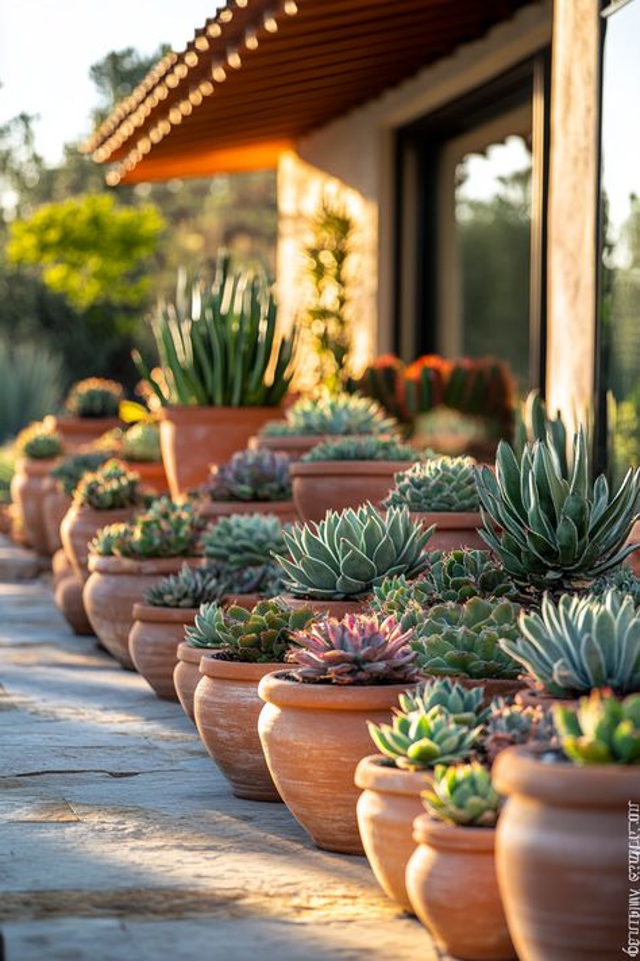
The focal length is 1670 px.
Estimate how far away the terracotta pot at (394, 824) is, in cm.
376.0
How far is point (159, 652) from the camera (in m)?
6.660
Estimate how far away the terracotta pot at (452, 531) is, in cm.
593.8
